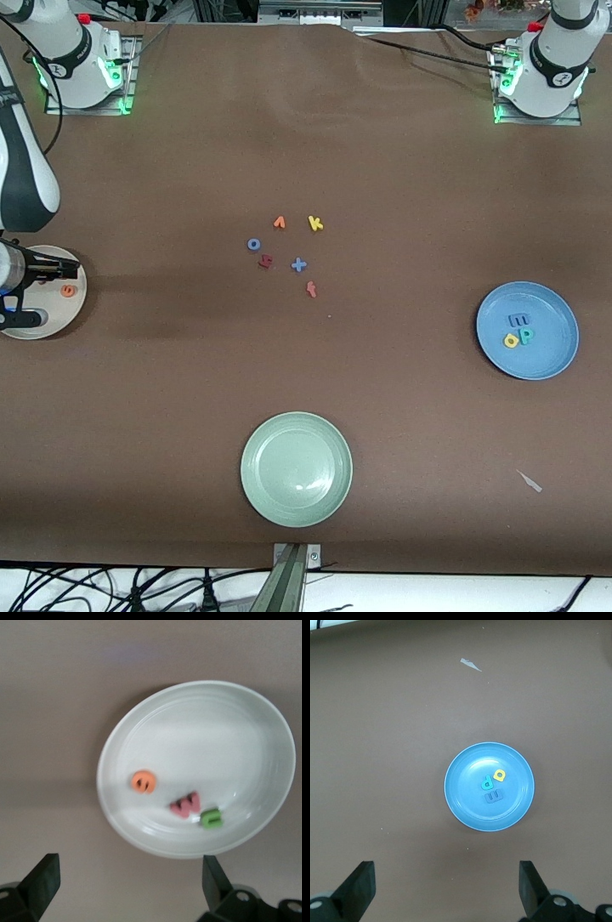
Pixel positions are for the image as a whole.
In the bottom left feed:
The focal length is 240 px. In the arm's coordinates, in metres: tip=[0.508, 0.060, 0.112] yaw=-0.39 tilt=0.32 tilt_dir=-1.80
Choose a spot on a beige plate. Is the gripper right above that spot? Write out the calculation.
Beige plate: pixel (261, 721)
Going straight down, the gripper lands at: (132, 786)
Gap right in the image ≈ 0.124 m
Gap up in the image ≈ 0.068 m
Image right, in the arm's axes = (cos(yaw), sin(yaw)) = (cos(-0.39), sin(-0.39)) = (0.925, -0.380)
Image up, in the arm's axes = (-sin(yaw), cos(yaw)) = (0.380, 0.925)
Move = gap right · image right + gap up · image up = 0.124 · (0.925, -0.380) + 0.068 · (0.380, 0.925) = (0.141, 0.016) m
Target = tip + move = (0.508, 0.060) + (0.141, 0.016) = (0.649, 0.076) m
Distance to move = √(0.141² + 0.016²) = 0.142 m
Lined up (within 0.02 m)? 0.142 ≥ 0.02, so no
